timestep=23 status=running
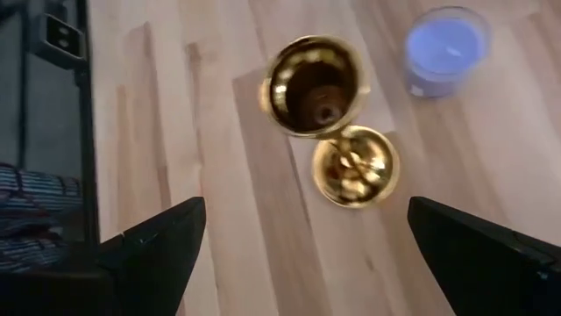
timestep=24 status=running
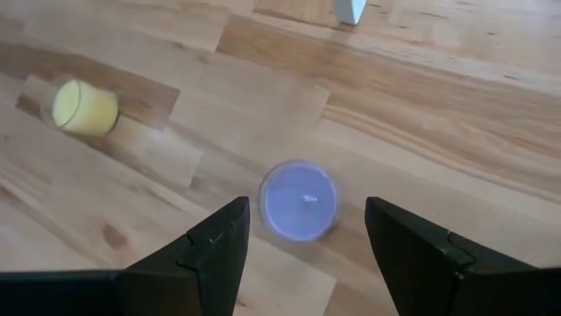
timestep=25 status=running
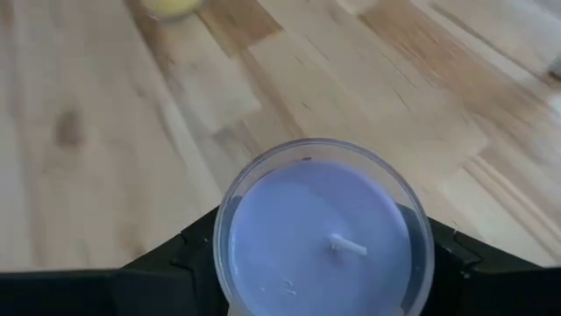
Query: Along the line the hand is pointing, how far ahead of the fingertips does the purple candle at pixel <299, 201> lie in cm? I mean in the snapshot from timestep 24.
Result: 6.5 centimetres or so.
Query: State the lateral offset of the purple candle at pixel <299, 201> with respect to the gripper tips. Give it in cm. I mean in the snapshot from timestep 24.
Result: Best guess: 0.1 centimetres to the left.
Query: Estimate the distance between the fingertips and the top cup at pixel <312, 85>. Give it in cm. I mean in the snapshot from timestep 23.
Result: roughly 4.6 centimetres
